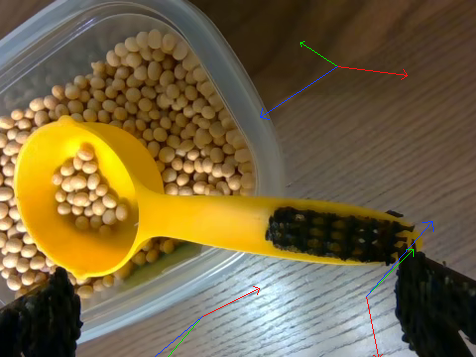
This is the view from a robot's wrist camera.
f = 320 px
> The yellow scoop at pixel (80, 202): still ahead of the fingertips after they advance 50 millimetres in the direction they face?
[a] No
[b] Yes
[b] Yes
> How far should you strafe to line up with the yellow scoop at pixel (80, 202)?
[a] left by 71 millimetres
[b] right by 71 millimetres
[a] left by 71 millimetres
